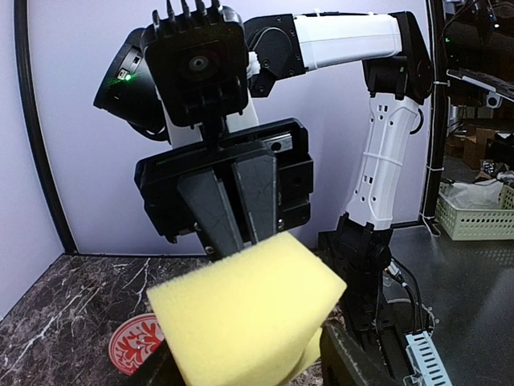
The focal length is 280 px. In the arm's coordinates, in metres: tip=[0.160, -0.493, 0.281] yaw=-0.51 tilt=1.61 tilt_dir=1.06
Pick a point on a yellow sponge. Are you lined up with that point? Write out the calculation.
Yellow sponge: at (239, 318)
Where the gripper would land, going straight down: (257, 340)
Offset right in the picture ~ -0.002 m
Offset up in the picture ~ -0.019 m, after correcting for the viewing angle (in raw pixels, the point is above the landing spot)
Picture right, in the arm's axes = (cos(yaw), sin(yaw)) = (cos(-0.51), sin(-0.51)) = (0.873, -0.488)
Picture up, in the arm's axes = (-sin(yaw), cos(yaw)) = (0.488, 0.873)
Move = offset right * picture right + offset up * picture up = -0.002 * (0.873, -0.488) + (-0.019) * (0.488, 0.873) = (-0.011, -0.016) m
Goal = tip + move = (0.160, -0.493) + (-0.011, -0.016) = (0.149, -0.509) m
Length of the move = sqrt((-0.011)**2 + (-0.016)**2) = 0.019 m
Lined up (within 0.02 m)? 0.019 < 0.02, so yes
